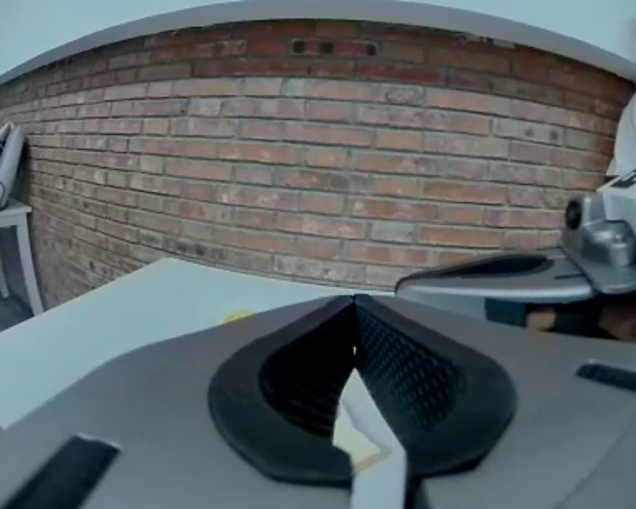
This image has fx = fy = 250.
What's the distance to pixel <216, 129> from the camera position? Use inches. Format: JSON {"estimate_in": 24.5}
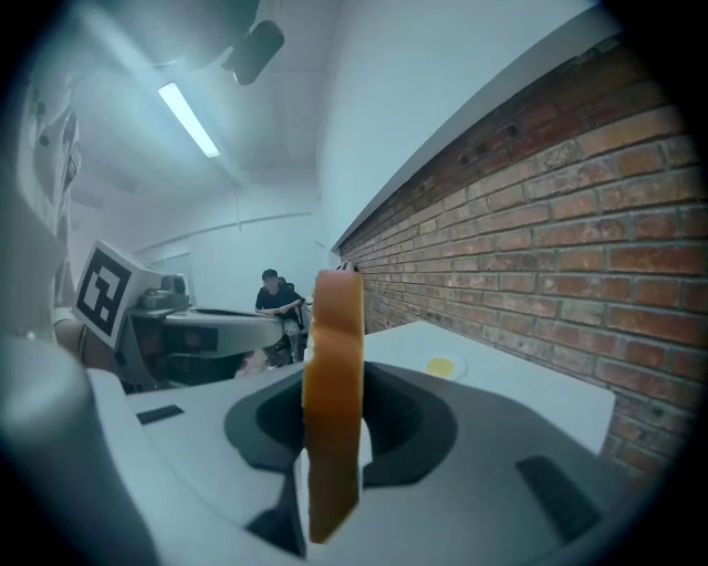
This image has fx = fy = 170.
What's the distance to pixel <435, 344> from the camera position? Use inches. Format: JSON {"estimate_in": 22.3}
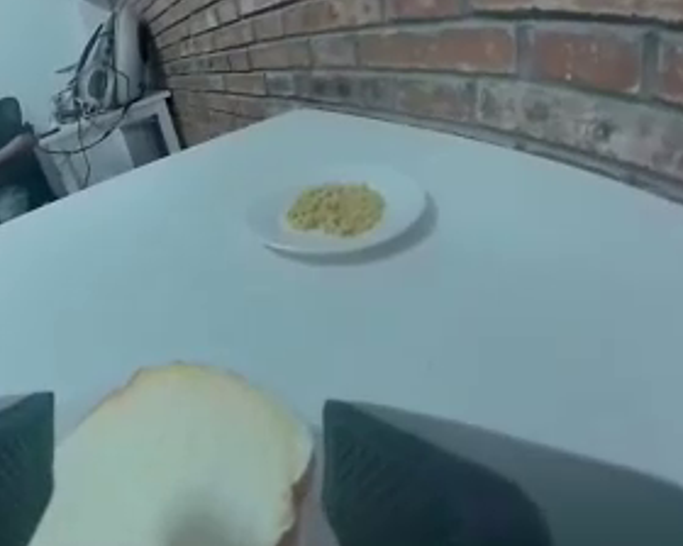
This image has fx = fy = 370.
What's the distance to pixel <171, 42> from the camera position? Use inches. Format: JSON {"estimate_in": 41.6}
